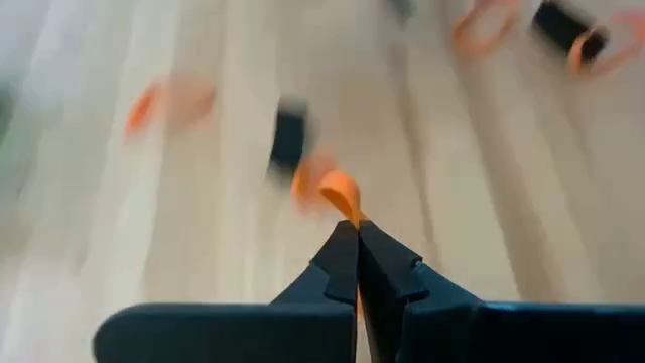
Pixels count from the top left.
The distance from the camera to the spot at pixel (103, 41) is 30.6 cm.
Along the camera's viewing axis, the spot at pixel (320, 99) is 25.9 cm out.
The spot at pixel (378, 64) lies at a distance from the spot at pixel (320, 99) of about 5.7 cm.
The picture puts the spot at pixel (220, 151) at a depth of 24.9 cm.
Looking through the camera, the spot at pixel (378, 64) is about 26.7 cm away.
